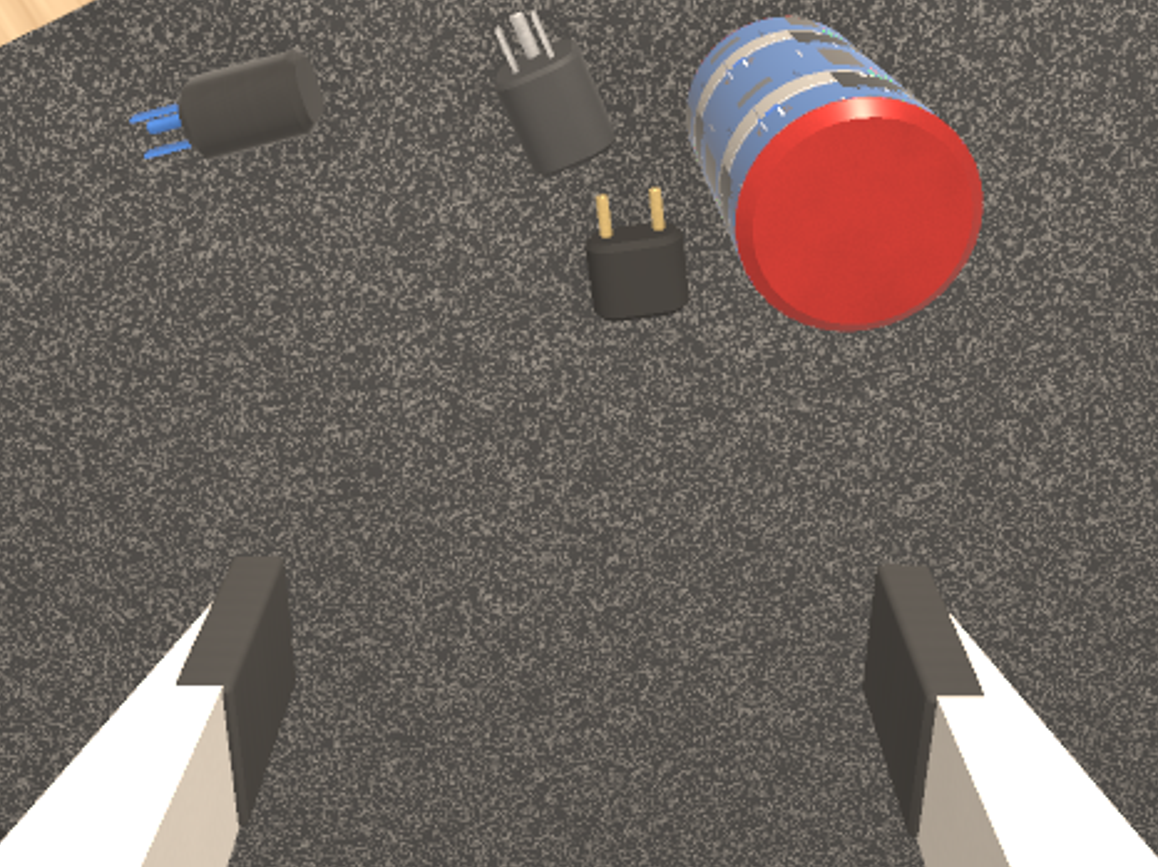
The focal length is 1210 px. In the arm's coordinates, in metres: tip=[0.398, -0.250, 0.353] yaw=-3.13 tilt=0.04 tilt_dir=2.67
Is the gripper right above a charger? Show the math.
Charger: at (552, 100)
Where the gripper would land: (550, 78)
Error right in the image ≈ 0.001 m
Error up in the image ≈ -0.007 m
Image right, in the arm's axes = (cos(yaw), sin(yaw)) = (cos(-3.13), sin(-3.13)) = (-1.000, -0.012)
Image up, in the arm's axes = (-sin(yaw), cos(yaw)) = (0.012, -1.000)
Move = error right × image right + error up × image up = 0.001 × (-1.000, -0.012) + (-0.007) × (0.012, -1.000) = (-0.001, 0.007) m
Target = tip + move = (0.398, -0.250) + (-0.001, 0.007) = (0.397, -0.243) m
Distance to move = √((-0.001)² + 0.007²) = 0.007 m
Lined up (within 0.02 m)? 0.007 < 0.02, so yes
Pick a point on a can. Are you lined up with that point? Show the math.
Can: at (831, 177)
Where the gripper would land: (550, 78)
Error right in the image ≈ 0.072 m
Error up in the image ≈ -0.007 m
Image right, in the arm's axes = (cos(yaw), sin(yaw)) = (cos(-3.13), sin(-3.13)) = (-1.000, -0.012)
Image up, in the arm's axes = (-sin(yaw), cos(yaw)) = (0.012, -1.000)
Move = error right × image right + error up × image up = 0.072 × (-1.000, -0.012) + (-0.007) × (0.012, -1.000) = (-0.072, 0.006) m
Target = tip + move = (0.398, -0.250) + (-0.072, 0.006) = (0.326, -0.244) m
Distance to move = √((-0.072)² + 0.006²) = 0.072 m
Lined up (within 0.02 m)? 0.072 ≥ 0.02, so no
